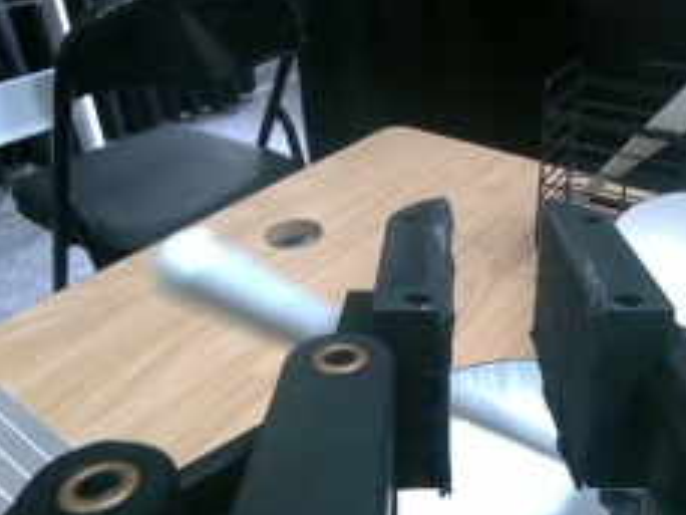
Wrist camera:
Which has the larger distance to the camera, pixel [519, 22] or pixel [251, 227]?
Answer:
Pixel [519, 22].
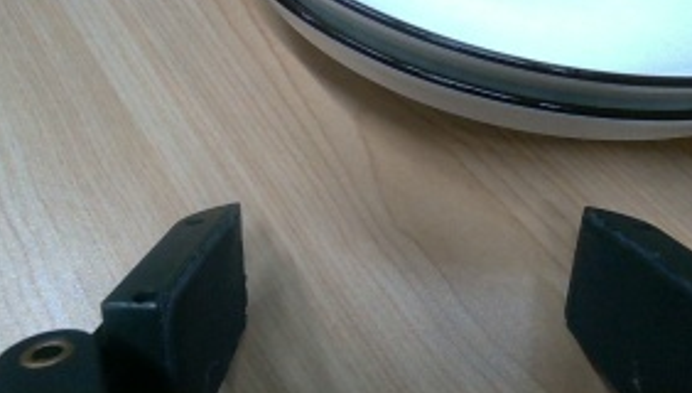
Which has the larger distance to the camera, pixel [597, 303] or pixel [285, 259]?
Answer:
Pixel [285, 259].
